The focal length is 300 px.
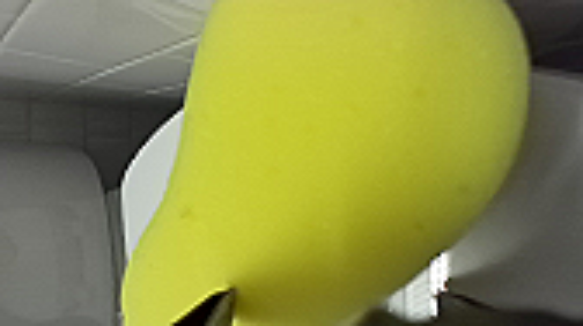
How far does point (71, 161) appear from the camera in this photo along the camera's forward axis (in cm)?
42.7

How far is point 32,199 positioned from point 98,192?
0.236ft

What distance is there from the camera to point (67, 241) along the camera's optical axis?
386 mm

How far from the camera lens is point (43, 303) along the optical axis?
363 mm

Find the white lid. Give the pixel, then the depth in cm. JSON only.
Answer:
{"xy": [150, 182], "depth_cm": 27.9}

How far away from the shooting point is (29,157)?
0.40 meters

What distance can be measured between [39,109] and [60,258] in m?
0.28

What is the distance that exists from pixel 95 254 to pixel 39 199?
9.8 centimetres

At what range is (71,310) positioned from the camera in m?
0.38

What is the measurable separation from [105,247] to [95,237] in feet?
0.07

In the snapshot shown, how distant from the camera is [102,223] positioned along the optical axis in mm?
413

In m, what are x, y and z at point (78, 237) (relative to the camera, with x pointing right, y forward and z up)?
(-0.267, 0.393, -0.094)

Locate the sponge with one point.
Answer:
[348,157]

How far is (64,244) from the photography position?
1.256 feet

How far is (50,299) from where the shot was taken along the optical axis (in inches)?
14.49

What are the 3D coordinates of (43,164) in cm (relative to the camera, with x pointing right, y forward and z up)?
(-32.0, 40.2, 0.1)
